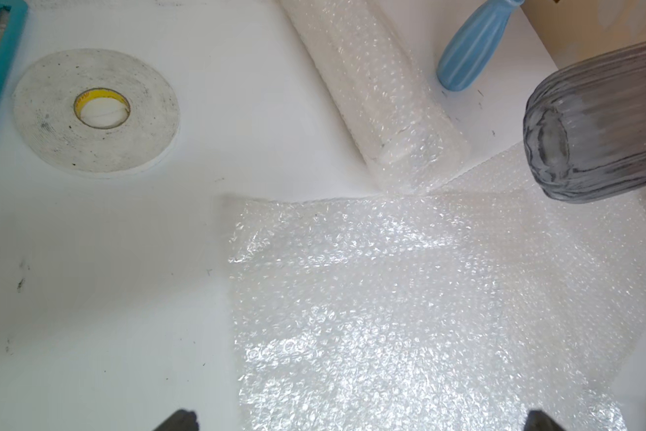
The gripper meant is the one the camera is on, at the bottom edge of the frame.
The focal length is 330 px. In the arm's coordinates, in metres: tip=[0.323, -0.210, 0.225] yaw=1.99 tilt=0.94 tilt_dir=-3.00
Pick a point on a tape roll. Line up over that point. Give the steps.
Tape roll: at (69, 78)
Spot straight below the gripper: (270, 407)
Error right in the picture ≈ -0.205 m
Error up in the picture ≈ 0.248 m
Picture right, in the arm's axes = (cos(yaw), sin(yaw)) = (cos(1.99), sin(1.99)) = (-0.407, 0.913)
Picture up, in the arm's axes = (-sin(yaw), cos(yaw)) = (-0.913, -0.407)
Move = error right × picture right + error up × picture up = -0.205 × (-0.407, 0.913) + 0.248 × (-0.913, -0.407) = (-0.143, -0.288) m
Target = tip + move = (0.323, -0.210) + (-0.143, -0.288) = (0.180, -0.498) m
Distance to move = √((-0.143)² + (-0.288)²) = 0.322 m
Lined up already (within 0.02 m)? 0.322 ≥ 0.02, so no
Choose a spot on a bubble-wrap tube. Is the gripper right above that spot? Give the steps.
Bubble-wrap tube: at (409, 141)
Spot straight below the gripper: (270, 407)
Error right in the picture ≈ 0.101 m
Error up in the picture ≈ 0.224 m
Picture right, in the arm's axes = (cos(yaw), sin(yaw)) = (cos(1.99), sin(1.99)) = (-0.407, 0.913)
Picture up, in the arm's axes = (-sin(yaw), cos(yaw)) = (-0.913, -0.407)
Move = error right × picture right + error up × picture up = 0.101 × (-0.407, 0.913) + 0.224 × (-0.913, -0.407) = (-0.246, 0.001) m
Target = tip + move = (0.323, -0.210) + (-0.246, 0.001) = (0.077, -0.209) m
Distance to move = √((-0.246)² + 0.001²) = 0.246 m
Lined up (within 0.02 m)? 0.246 ≥ 0.02, so no
